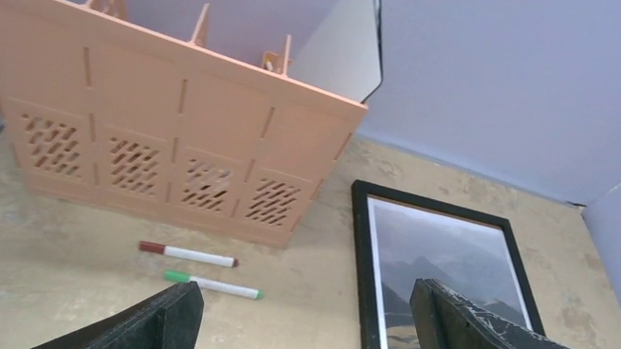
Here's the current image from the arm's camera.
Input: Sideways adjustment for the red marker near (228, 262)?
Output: Roughly 12.6 cm to the left.
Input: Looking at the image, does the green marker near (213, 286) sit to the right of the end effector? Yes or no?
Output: no
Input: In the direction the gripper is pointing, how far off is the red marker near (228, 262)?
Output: The red marker near (228, 262) is 23.6 cm ahead.
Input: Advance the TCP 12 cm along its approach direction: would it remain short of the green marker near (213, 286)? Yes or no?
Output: yes
